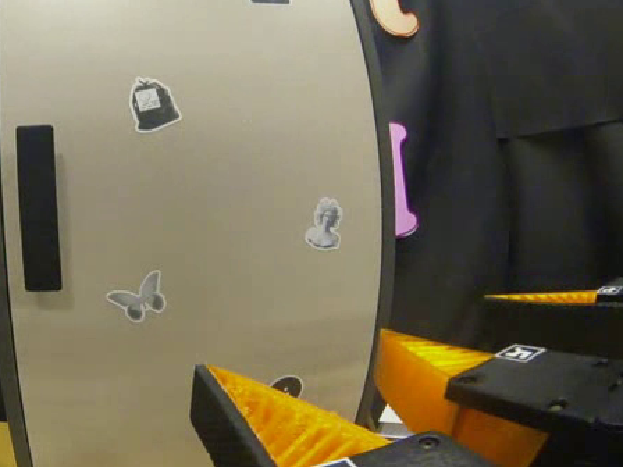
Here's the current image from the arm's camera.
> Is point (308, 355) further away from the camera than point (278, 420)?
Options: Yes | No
Yes
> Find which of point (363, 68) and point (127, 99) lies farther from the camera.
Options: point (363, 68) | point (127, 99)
point (363, 68)
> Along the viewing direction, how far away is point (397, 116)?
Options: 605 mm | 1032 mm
1032 mm
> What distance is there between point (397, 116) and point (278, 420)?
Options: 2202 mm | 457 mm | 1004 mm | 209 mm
1004 mm
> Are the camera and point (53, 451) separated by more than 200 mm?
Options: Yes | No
Yes
